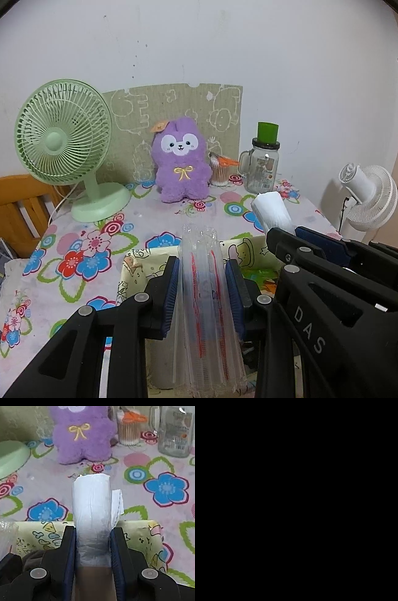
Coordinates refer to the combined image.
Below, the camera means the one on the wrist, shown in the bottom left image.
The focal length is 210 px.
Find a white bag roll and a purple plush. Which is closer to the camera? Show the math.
White bag roll: pixel (93, 510), depth ~ 12.6 cm
Purple plush: pixel (83, 418), depth ~ 41.4 cm
Compare the depths: 12.6 < 41.4
Closer to the camera: white bag roll
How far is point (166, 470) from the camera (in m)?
0.396
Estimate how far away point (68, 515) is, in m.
0.340
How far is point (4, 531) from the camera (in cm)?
13.1
